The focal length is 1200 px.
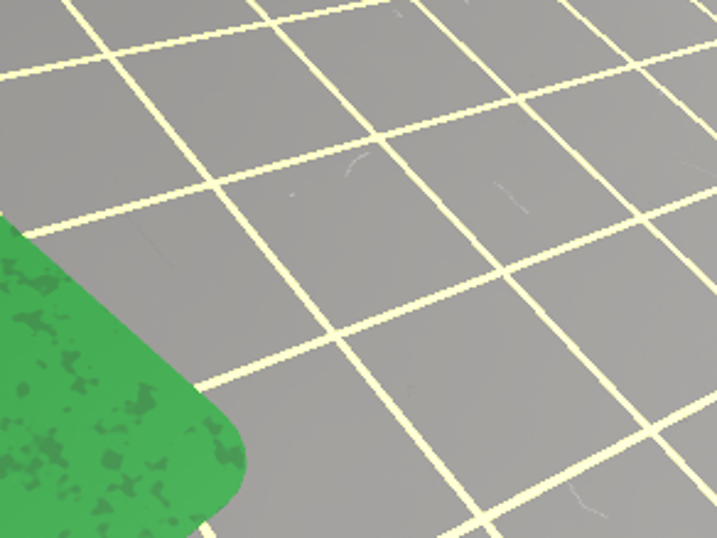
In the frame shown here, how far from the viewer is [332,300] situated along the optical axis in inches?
11.78

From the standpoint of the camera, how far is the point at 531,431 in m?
0.29

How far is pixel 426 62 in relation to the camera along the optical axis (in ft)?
1.26

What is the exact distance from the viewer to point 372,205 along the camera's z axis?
32.9 centimetres

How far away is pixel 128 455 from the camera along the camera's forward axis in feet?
0.82
